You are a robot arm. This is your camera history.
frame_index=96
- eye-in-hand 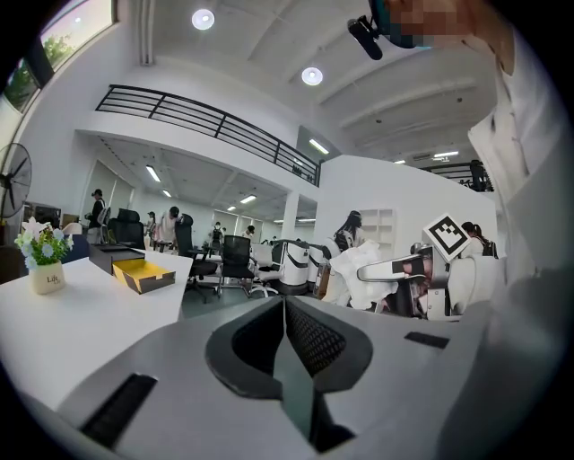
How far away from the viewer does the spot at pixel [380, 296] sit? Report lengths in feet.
Judging by eye, the spot at pixel [380, 296] is 0.6 feet from the camera.
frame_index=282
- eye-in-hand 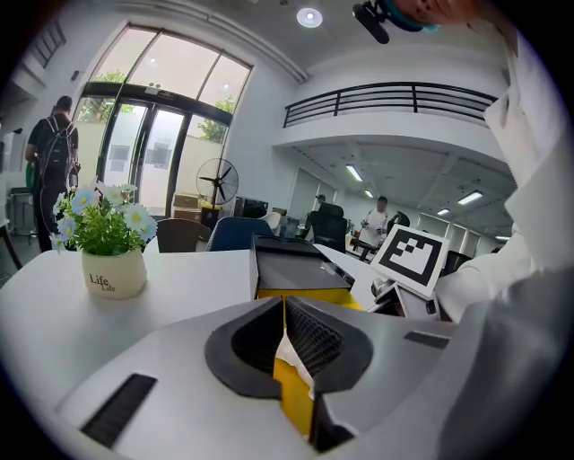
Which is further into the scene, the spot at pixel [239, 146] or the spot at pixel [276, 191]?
Of the pair the spot at pixel [239, 146] and the spot at pixel [276, 191], the one farther out is the spot at pixel [276, 191].
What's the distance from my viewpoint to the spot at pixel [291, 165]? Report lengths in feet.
The z-distance from the camera to the spot at pixel [291, 165] is 13.0 feet.
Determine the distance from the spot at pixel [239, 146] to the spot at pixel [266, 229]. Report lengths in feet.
Going straight from the spot at pixel [239, 146] to the spot at pixel [266, 229] covers 9.7 feet.
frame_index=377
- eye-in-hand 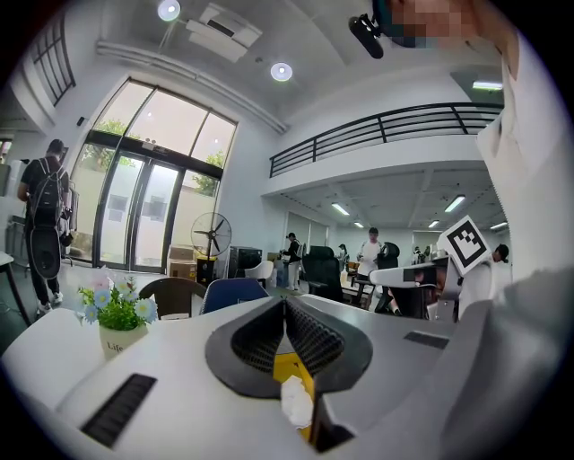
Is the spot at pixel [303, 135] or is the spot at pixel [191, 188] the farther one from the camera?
Between the spot at pixel [191, 188] and the spot at pixel [303, 135], the one that lies farther from the camera is the spot at pixel [303, 135].
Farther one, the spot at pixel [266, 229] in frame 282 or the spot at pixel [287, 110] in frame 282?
Of the spot at pixel [266, 229] in frame 282 and the spot at pixel [287, 110] in frame 282, the camera is farther from the spot at pixel [287, 110] in frame 282.
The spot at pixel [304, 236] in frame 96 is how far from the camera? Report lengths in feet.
The spot at pixel [304, 236] in frame 96 lies at roughly 18.8 feet from the camera.
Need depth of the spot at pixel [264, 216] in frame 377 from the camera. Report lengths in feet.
The distance between the lens and the spot at pixel [264, 216] in frame 377 is 13.0 feet.
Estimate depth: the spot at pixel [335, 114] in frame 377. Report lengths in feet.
The scene depth at the spot at pixel [335, 114] in frame 377 is 8.4 feet.
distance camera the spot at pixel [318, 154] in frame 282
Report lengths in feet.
In camera coordinates, the spot at pixel [318, 154] in frame 282 has a depth of 11.9 feet.
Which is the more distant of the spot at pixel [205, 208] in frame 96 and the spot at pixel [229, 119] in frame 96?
Between the spot at pixel [229, 119] in frame 96 and the spot at pixel [205, 208] in frame 96, the one that lies farther from the camera is the spot at pixel [205, 208] in frame 96.
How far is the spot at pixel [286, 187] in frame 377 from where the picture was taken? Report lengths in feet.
From the lens, the spot at pixel [286, 187] in frame 377 is about 10.3 feet away.
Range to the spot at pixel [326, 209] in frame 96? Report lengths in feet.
The spot at pixel [326, 209] in frame 96 appears at a camera distance of 11.4 feet.
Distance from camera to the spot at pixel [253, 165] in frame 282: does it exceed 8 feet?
Yes
